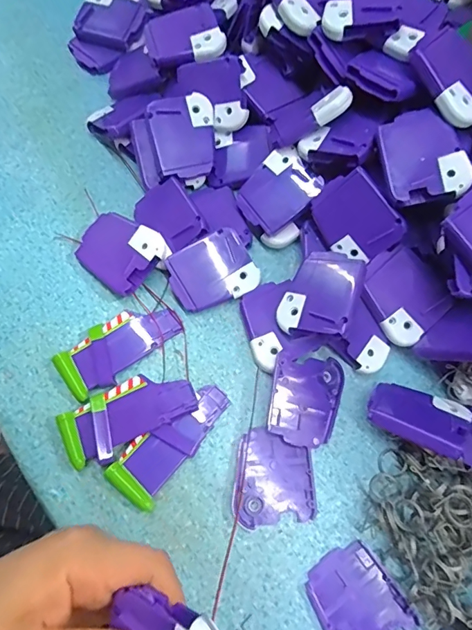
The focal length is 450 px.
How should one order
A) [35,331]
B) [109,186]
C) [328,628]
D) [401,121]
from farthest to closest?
1. [109,186]
2. [35,331]
3. [401,121]
4. [328,628]

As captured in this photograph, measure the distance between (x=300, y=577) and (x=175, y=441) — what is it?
4.52 inches

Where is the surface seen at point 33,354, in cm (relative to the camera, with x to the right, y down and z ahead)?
(-14.7, 2.8, 32.5)

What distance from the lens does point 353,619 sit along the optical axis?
27.1 centimetres

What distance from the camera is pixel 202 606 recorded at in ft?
0.898

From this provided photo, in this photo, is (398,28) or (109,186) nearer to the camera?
(398,28)

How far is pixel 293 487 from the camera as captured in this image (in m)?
0.296

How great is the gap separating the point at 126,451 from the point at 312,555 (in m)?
0.136

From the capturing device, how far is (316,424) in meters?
0.306

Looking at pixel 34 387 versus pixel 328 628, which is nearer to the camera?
pixel 328 628

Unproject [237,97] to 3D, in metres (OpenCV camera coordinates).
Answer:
(0.001, -0.170, 0.351)

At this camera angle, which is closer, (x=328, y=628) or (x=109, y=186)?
(x=328, y=628)

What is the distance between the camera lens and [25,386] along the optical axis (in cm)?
31.9

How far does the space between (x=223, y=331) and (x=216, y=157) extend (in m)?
0.149

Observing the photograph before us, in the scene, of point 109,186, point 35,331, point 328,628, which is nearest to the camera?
point 328,628

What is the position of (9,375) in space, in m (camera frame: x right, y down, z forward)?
(-0.162, 0.043, 0.320)

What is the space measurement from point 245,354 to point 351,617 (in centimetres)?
17.5

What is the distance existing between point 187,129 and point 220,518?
28.3 cm

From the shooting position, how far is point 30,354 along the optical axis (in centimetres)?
32.4

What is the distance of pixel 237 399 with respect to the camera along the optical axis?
0.316m

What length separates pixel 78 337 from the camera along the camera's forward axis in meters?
0.330

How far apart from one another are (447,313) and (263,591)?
0.218 metres

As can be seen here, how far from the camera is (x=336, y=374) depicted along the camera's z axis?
0.316 meters
